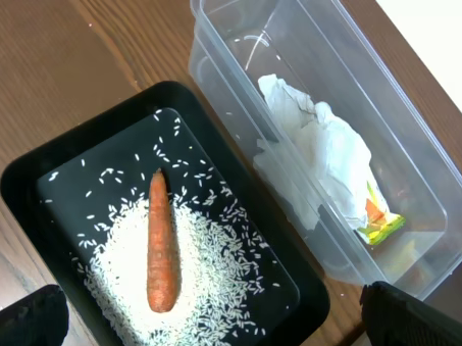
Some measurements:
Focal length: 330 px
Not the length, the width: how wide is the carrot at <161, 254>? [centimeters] I'd say 2.4 cm.
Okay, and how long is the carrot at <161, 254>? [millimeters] Somewhere around 116 mm.
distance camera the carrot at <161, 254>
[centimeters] 29.2 cm or so.
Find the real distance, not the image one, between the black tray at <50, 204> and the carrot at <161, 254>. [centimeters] approx 11.4 cm
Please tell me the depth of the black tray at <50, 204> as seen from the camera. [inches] The black tray at <50, 204> sits about 12.0 in away.
